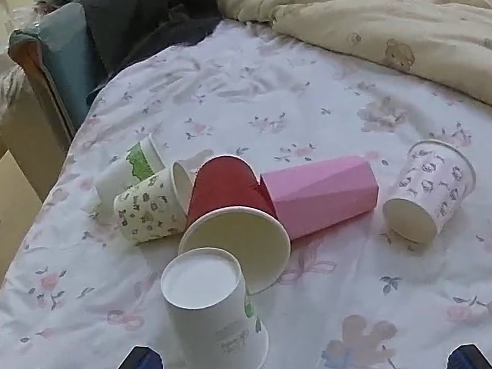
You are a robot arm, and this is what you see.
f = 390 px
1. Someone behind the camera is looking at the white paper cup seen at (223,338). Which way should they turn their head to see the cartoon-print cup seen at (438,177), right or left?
right
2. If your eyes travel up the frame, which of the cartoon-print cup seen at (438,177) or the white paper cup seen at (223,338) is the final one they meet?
the cartoon-print cup
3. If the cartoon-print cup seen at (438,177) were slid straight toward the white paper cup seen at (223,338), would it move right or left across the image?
left
